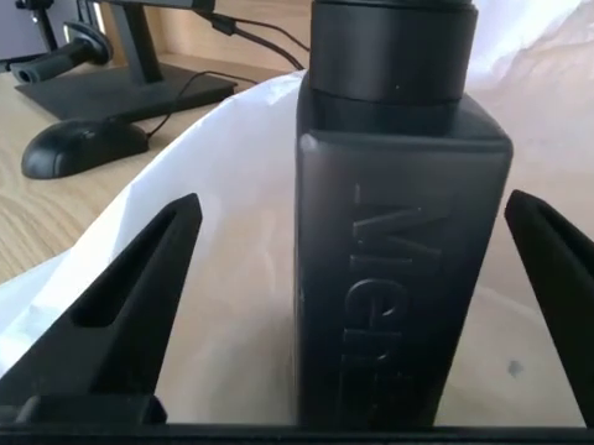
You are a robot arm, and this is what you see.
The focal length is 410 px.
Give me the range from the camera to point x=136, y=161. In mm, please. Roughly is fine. 356 mm
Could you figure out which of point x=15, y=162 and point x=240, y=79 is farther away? point x=240, y=79
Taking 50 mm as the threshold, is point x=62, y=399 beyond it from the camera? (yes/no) yes
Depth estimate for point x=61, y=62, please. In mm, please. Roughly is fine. 600 mm
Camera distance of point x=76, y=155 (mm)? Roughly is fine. 332 mm
